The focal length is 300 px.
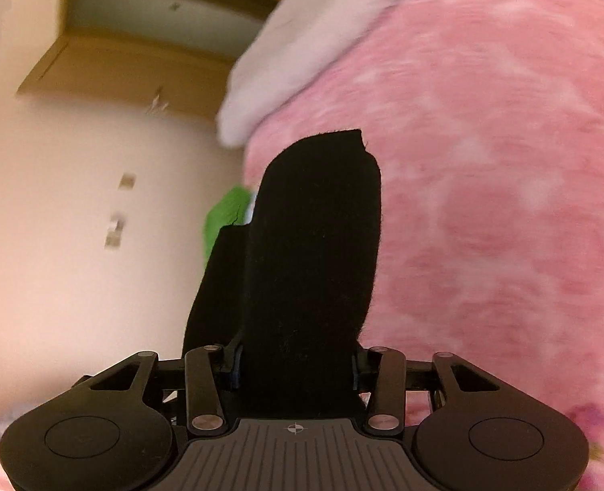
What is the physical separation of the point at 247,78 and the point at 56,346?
1.71 metres

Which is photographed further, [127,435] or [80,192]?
[80,192]

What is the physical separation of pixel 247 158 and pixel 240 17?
8.763ft

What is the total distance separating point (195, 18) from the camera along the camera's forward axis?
2.39m

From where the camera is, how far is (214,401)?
0.207ft

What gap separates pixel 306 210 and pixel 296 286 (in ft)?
0.09

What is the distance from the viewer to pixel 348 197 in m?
0.10

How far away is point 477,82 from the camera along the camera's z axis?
1.064ft

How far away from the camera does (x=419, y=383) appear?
0.268 feet

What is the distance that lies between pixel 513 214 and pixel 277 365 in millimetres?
312

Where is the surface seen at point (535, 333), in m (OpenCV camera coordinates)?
(0.235, 0.083, 0.221)

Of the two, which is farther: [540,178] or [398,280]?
[398,280]

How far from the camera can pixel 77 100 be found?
145.7cm

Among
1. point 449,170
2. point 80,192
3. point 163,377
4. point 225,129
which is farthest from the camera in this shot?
point 80,192

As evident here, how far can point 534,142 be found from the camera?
0.25 metres

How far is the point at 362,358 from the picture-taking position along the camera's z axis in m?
0.09

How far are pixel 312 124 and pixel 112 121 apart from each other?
1.67 metres

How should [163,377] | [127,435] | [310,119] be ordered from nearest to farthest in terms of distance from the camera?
[127,435] → [163,377] → [310,119]

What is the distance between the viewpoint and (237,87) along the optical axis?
0.96 m

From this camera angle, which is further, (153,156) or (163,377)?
(153,156)

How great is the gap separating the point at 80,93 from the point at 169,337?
1.69 m

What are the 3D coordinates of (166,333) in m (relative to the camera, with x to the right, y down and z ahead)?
(-0.813, 0.519, 1.611)

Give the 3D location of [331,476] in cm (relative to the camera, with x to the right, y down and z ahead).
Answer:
(0.5, 4.0, 4.1)
